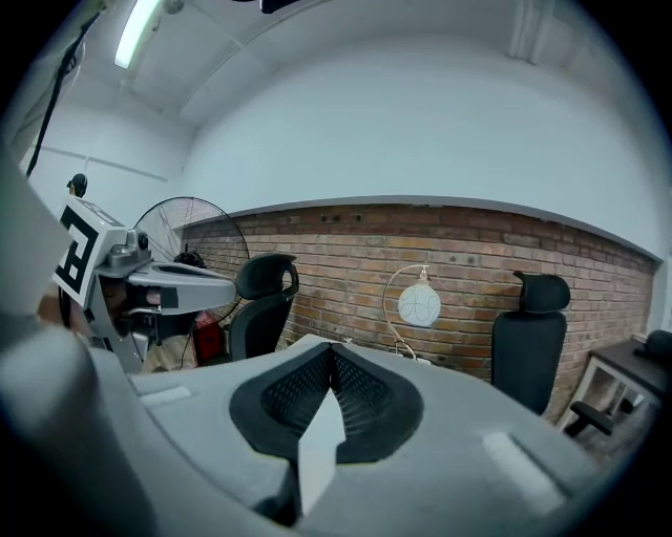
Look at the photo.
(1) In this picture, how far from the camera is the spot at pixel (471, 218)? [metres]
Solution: About 0.571 metres
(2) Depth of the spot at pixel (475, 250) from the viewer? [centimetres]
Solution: About 57.0 centimetres
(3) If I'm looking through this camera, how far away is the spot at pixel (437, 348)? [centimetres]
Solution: About 62.0 centimetres
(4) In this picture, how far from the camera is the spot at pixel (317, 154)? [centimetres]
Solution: About 70.9 centimetres
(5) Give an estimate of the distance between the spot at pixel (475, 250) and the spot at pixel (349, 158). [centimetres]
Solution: About 70.3 centimetres
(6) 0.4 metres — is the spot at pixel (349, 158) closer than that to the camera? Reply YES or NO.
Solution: NO
